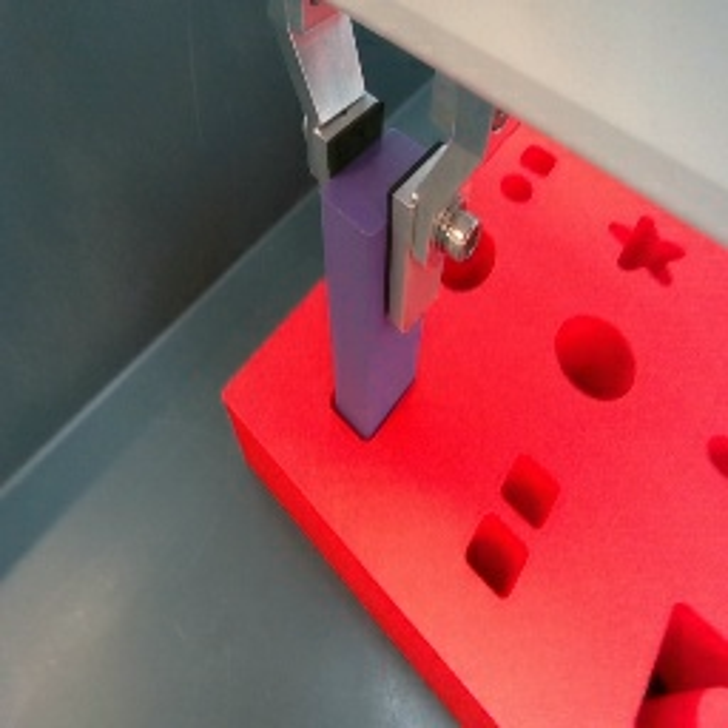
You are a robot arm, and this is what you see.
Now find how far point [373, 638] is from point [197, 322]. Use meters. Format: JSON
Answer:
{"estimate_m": 0.169}
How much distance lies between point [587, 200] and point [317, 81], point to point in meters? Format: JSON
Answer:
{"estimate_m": 0.183}
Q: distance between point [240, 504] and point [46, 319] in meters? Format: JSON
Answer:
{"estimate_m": 0.119}
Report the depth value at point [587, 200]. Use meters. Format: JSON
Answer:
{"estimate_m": 0.241}
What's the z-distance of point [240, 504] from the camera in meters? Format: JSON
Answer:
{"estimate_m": 0.221}
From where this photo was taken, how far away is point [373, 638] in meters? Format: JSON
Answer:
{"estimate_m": 0.195}
